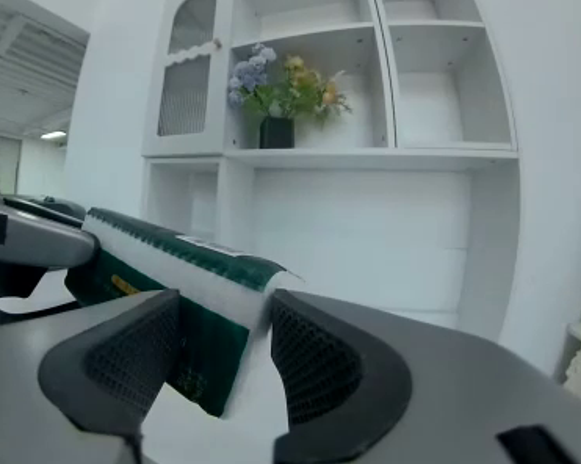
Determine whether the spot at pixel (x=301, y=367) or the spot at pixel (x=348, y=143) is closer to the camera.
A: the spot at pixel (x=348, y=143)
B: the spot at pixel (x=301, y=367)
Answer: B
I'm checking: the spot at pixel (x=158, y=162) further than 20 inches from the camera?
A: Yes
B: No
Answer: A
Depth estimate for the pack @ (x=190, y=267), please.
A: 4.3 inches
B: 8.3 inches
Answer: A
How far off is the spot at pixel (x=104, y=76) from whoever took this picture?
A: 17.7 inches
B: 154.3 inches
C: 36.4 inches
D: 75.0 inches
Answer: C
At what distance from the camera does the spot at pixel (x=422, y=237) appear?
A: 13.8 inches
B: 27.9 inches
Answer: B
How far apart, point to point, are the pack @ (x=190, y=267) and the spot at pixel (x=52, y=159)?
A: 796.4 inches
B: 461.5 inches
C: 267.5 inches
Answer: C
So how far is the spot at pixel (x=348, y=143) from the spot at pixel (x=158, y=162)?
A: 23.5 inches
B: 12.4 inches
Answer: A
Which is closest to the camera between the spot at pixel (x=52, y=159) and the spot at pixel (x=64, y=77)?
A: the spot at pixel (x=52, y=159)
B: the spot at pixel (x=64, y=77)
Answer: B
